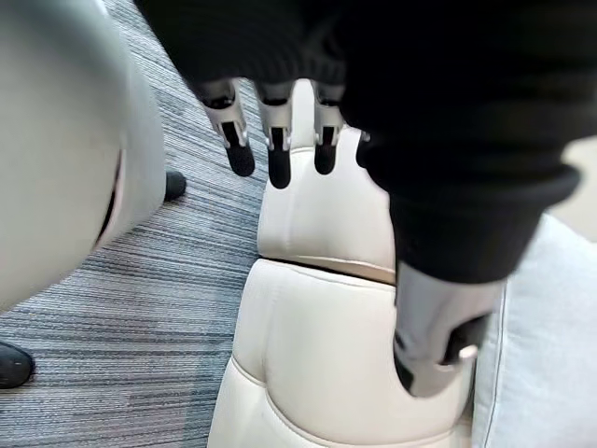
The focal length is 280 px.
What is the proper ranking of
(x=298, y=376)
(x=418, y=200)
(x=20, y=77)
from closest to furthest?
(x=418, y=200)
(x=20, y=77)
(x=298, y=376)

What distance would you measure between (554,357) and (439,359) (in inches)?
16.24

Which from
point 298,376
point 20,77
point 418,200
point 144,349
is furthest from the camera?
point 144,349

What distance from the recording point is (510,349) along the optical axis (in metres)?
0.397

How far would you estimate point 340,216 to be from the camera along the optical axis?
35.9cm

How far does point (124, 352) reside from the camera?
508 mm

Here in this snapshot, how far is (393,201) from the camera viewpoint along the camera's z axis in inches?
2.69

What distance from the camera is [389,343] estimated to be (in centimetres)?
31.9

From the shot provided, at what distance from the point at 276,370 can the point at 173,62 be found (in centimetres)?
37.7

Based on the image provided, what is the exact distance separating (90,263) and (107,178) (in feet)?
1.330

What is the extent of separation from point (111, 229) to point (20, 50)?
0.129 meters

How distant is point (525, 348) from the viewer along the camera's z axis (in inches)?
14.93

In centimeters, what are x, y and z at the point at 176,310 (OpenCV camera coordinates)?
(-25.9, 15.7, 56.6)

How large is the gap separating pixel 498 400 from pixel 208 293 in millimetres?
527

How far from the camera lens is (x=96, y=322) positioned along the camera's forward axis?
19.18 inches

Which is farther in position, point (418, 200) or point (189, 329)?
point (189, 329)

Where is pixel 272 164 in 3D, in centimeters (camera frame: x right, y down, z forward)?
(-2.0, -4.0, 17.0)

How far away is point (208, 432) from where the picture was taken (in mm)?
584

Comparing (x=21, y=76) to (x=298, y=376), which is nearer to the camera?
(x=21, y=76)

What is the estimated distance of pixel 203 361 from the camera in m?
0.587

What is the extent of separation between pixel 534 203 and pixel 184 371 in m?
0.650

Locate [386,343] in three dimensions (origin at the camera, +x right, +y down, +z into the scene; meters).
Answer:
(0.090, 0.126, 0.318)

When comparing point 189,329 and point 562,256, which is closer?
point 562,256
